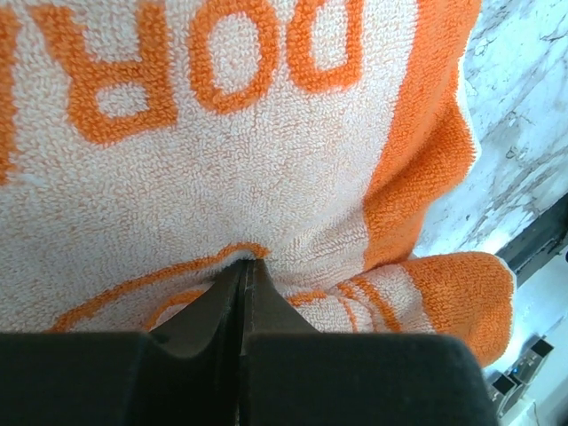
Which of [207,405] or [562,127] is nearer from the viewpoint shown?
[207,405]

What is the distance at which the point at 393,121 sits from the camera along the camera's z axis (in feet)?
0.430

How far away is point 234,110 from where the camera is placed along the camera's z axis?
0.096 metres

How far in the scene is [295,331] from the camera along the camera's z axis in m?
0.079

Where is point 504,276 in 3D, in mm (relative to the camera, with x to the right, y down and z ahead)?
(98, 28, 176)

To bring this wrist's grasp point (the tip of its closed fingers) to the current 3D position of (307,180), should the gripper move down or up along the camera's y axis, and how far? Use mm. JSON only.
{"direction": "up", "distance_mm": 31}

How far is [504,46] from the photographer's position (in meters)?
0.184

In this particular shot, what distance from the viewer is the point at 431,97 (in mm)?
136

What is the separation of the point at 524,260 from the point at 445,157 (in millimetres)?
317

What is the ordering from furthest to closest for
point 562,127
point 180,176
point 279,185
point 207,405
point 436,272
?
point 562,127, point 436,272, point 279,185, point 180,176, point 207,405

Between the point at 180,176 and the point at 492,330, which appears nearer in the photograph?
the point at 180,176

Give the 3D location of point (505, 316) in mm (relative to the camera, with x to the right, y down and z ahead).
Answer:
(98, 46, 174)

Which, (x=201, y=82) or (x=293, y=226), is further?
(x=293, y=226)

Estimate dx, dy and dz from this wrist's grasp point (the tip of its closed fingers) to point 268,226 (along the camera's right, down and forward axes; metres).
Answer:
(0.010, -0.016, -0.018)

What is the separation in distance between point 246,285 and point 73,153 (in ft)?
0.189

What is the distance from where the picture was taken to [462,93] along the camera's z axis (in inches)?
6.06

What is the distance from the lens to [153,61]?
80mm

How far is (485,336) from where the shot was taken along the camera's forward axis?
0.173 meters

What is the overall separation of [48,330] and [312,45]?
10.7cm

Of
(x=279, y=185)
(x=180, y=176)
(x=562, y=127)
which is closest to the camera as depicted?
(x=180, y=176)

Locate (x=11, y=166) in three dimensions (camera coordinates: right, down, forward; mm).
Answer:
(-56, -10, 76)

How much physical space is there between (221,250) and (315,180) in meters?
0.038

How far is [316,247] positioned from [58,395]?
0.410 feet

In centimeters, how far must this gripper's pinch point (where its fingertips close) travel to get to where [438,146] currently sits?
8.8

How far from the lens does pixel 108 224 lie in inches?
3.77

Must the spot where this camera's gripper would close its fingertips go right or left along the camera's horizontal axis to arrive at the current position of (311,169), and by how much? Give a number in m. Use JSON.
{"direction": "right", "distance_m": 0.024}

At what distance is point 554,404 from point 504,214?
212.3 cm
